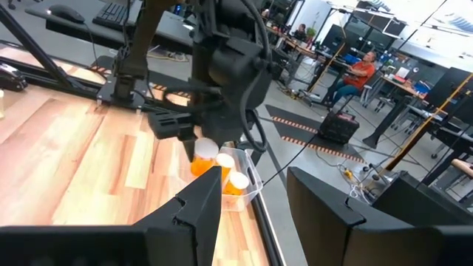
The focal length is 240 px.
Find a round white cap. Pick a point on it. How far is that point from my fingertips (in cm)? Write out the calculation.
Where the fingertips would meet: at (257, 175), depth ~ 10.9 cm
Round white cap: at (205, 148), depth ~ 40.7 cm
Forward = object depth - fingertip depth = 40.7 - 10.9 = 29.8 cm
Right of the fingertips ~ -5.9 cm
Down from the fingertips ~ 0.4 cm
Distance = sqrt(forward**2 + right**2 + down**2) = sqrt(29.8**2 + (-5.9)**2 + 0.4**2) = 30.4 cm
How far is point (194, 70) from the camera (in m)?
0.343
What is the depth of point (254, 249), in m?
0.488
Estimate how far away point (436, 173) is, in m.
2.536
